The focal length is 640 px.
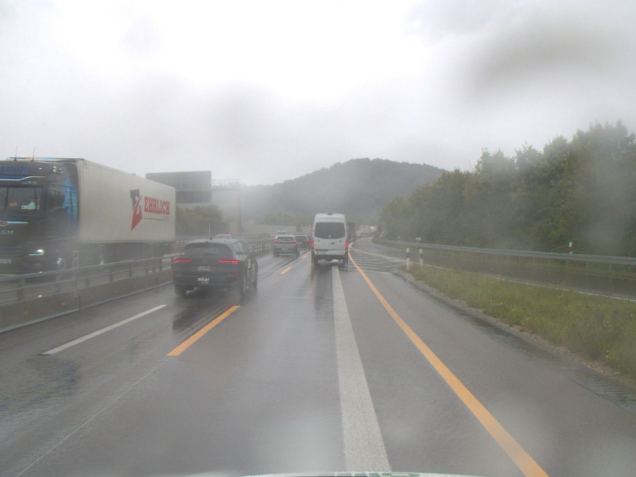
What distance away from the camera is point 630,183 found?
35015mm

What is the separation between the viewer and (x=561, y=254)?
33.4 meters

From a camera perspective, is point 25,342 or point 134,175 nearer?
point 25,342

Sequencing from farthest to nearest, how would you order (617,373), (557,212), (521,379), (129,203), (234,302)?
(557,212) > (129,203) > (234,302) > (617,373) > (521,379)

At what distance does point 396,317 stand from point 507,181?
38306mm

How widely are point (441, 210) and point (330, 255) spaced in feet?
126

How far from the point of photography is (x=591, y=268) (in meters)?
30.1

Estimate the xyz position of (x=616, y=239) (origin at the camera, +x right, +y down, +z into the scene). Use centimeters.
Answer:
(1585, 4, 3362)

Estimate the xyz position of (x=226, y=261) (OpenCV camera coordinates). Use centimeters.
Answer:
(-218, 53, 1544)

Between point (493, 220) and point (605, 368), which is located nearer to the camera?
point (605, 368)

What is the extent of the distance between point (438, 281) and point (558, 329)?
10.5m

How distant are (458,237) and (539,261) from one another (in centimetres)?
1860

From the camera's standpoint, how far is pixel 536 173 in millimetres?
45188

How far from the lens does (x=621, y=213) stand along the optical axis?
33424mm

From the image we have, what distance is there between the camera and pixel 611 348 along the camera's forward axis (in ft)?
27.8

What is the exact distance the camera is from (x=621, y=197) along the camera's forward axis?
1347 inches

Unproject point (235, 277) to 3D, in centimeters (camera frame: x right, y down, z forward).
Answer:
(-196, 88, 1527)

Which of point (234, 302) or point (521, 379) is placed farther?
point (234, 302)

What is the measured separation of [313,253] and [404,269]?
535 centimetres

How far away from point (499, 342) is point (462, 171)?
194 feet

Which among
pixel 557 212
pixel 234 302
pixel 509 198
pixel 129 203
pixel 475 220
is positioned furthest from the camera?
pixel 475 220

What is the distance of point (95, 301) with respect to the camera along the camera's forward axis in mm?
13934

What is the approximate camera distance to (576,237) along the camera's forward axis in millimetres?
37837
